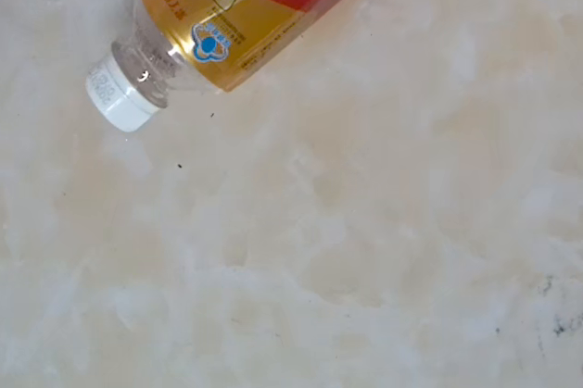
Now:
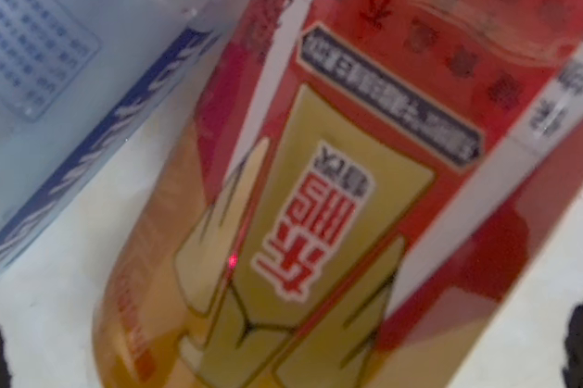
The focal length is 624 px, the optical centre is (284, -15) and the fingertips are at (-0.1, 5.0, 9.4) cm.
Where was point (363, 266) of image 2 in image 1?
out of view
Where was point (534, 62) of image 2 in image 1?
out of view
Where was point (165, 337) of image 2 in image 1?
out of view
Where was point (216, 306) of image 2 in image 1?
out of view
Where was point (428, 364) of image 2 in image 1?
[264, 15]
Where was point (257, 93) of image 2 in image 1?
out of view
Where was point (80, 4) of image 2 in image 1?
out of view
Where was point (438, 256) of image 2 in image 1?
out of view
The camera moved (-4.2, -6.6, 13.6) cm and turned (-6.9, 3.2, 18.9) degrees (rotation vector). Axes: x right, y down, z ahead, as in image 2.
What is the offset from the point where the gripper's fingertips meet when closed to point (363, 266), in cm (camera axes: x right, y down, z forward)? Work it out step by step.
Same point in image 1: out of view, so can't triangulate
Depth by eye ≈ 8.5 cm
Right of the camera ≈ 1.1 cm
Down from the camera ≈ 3.6 cm
From the fingertips = (right, down, depth) − fingertips = (1.1, 3.6, 8.5) − (-0.1, 5.0, 9.4) = (1.2, -1.4, -0.9) cm
Would closing now pinch that exact spot? maybe
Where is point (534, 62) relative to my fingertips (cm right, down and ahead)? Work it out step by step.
Same point in image 1: out of view, so can't triangulate
Depth by eye ≈ 8.2 cm
Right of the camera = (x − centre x) × depth ÷ focal length = (534 − 284) × 8.2 ÷ 624 = 3.3 cm
Down from the camera = (y − centre y) × depth ÷ focal length = (62 − (-15)) × 8.2 ÷ 624 = 1.0 cm
From the fingertips = (right, down, depth) − fingertips = (3.3, 1.0, 8.2) − (-0.1, 5.0, 9.4) = (3.4, -4.0, -1.2) cm
Would closing now pinch that exact spot? no
